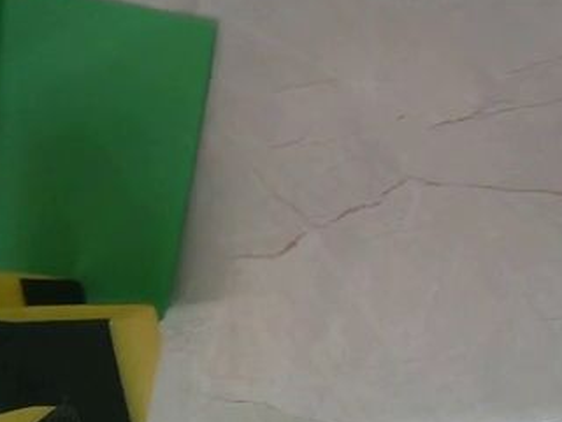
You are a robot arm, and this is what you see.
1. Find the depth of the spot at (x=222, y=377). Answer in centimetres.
24.5cm
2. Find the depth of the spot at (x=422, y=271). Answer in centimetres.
20.0cm
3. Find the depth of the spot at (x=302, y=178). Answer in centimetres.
21.6cm
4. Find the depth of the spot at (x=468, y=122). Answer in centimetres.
18.5cm
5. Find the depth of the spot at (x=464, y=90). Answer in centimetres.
18.5cm
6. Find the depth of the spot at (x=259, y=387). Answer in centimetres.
23.8cm
